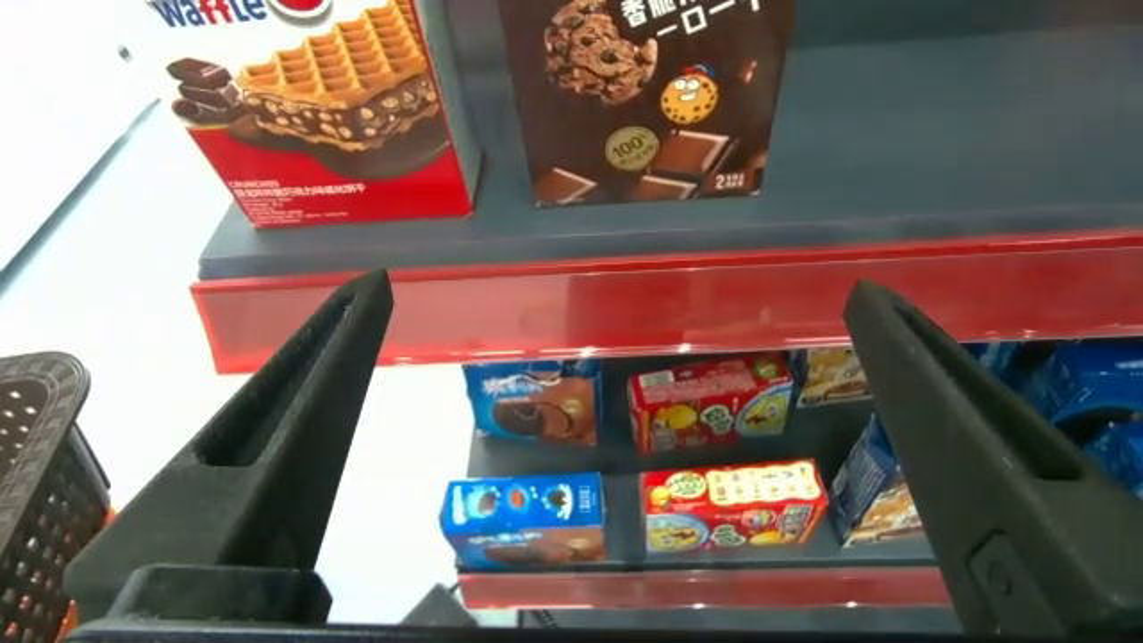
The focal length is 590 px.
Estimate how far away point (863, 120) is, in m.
0.263
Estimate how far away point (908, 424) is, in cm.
10.3
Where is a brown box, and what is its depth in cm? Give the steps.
Location: (645, 74)
Edges: (518, 102), (774, 102)
Size in pixels = 774 - 518 = 256 px
Real size: about 9.0 cm
Depth = focal length * real size / size in pixels = 590 * 9.0 / 256 = 20.7 cm
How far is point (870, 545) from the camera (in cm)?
49.3
